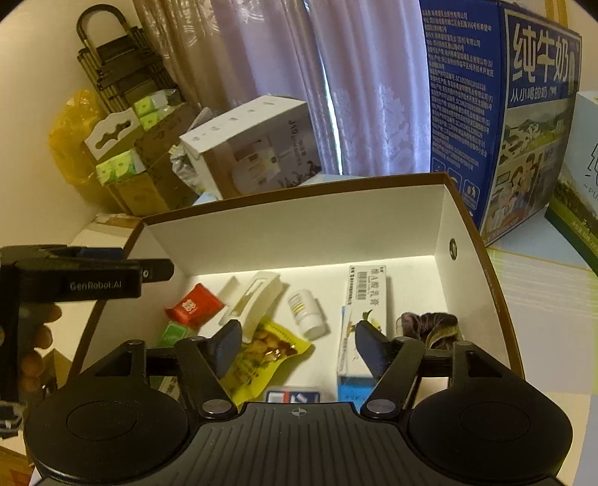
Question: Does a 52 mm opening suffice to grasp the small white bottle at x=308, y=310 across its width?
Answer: Yes.

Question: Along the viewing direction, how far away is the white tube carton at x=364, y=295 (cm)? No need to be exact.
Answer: 26 cm.

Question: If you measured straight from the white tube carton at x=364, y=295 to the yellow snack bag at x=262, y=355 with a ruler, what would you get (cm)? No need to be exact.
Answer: 12 cm.

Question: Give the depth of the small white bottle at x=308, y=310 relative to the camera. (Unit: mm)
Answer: 277 mm.

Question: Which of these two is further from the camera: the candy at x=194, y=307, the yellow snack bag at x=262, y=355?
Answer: The candy.

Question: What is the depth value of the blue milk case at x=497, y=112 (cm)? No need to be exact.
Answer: 16 cm.

